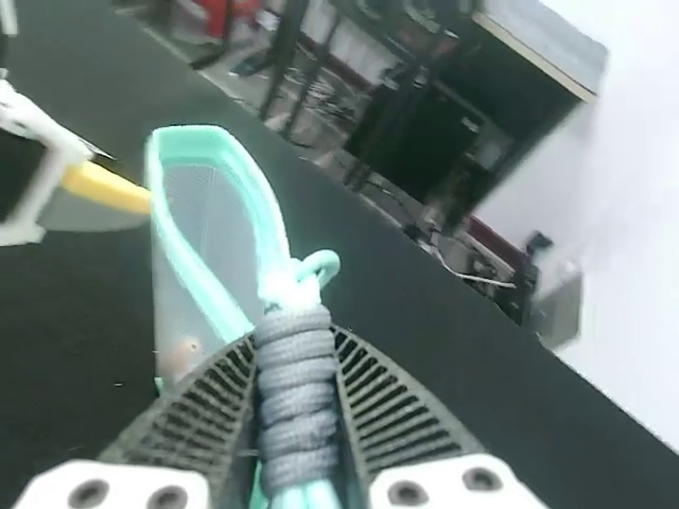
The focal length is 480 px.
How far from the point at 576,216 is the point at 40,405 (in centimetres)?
182.7

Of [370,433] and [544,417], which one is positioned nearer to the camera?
[370,433]

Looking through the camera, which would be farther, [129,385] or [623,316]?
[623,316]

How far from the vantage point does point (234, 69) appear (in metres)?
1.935

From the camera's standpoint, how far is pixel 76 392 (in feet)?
1.030

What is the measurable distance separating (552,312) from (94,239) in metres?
1.615

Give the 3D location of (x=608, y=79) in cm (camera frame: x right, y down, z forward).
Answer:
(91.0, -55.8, 159.9)

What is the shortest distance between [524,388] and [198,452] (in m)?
0.465

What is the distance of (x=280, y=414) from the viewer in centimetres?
9.8

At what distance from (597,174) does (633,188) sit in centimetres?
15.7

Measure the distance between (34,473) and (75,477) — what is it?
0.868 feet

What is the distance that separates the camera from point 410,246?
0.539 metres

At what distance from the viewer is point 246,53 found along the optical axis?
2.036m

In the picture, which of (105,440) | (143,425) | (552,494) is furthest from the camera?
(552,494)

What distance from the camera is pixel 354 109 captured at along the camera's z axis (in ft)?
6.827

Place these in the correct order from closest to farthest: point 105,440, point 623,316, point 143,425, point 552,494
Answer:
point 143,425 < point 105,440 < point 552,494 < point 623,316

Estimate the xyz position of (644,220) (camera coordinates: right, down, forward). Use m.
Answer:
(0.931, -0.082, 1.448)

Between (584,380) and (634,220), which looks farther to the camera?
(634,220)

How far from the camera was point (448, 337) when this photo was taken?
48.1cm

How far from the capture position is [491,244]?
201.9 cm

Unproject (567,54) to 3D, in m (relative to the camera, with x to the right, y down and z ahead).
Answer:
(0.703, -0.581, 1.456)

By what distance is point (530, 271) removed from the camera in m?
1.929

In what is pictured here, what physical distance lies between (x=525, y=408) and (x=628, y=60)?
4.927 feet
